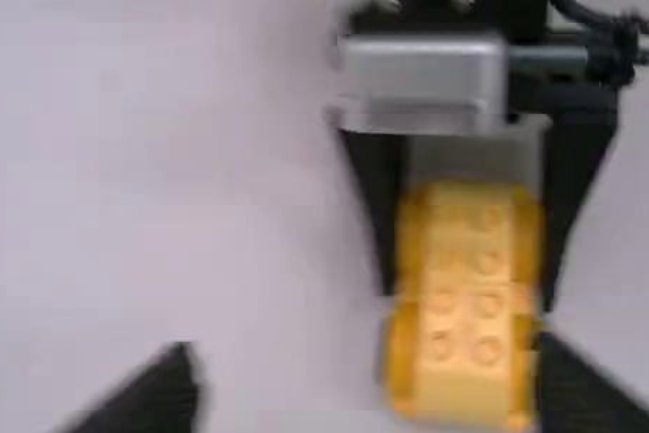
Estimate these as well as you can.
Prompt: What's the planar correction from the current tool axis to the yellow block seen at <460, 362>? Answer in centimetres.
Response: Move the gripper 3.5 cm right and 7.8 cm down.

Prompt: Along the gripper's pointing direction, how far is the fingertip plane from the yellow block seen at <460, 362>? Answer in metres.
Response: Around 0.077 m to go.

